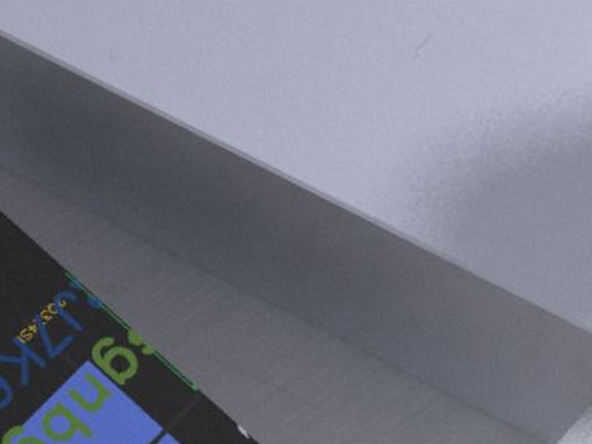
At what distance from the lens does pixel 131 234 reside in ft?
1.410

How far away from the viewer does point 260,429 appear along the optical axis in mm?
416

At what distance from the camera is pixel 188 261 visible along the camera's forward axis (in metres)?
0.429

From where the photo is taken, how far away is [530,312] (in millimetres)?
361

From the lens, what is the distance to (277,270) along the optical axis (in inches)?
15.99
